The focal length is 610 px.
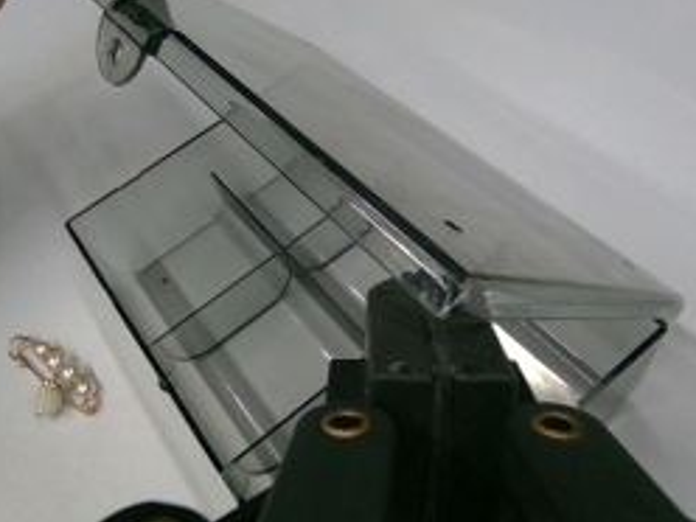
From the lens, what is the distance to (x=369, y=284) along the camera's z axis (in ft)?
0.814

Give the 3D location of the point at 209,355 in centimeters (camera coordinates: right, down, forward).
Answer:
(-5.6, 3.8, 24.6)

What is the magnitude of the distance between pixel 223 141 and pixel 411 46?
0.433 feet

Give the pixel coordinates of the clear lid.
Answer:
(377, 164)

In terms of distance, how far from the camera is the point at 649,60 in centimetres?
29.2

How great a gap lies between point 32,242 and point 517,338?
0.791ft

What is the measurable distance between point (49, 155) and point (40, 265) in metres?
0.082

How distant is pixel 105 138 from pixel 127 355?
148 millimetres

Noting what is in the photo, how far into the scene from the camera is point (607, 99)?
283mm

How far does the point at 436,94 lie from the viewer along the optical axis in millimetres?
309

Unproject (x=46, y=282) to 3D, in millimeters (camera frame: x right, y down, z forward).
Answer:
(-143, 10, 290)

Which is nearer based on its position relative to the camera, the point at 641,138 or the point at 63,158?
the point at 641,138

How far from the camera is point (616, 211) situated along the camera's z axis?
0.246 metres

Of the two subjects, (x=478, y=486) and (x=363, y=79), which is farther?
(x=363, y=79)

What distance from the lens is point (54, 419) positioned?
0.246 meters

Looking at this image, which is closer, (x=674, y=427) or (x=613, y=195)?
(x=674, y=427)

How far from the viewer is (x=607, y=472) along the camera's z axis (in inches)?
2.43

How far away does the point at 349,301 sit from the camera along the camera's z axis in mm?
245
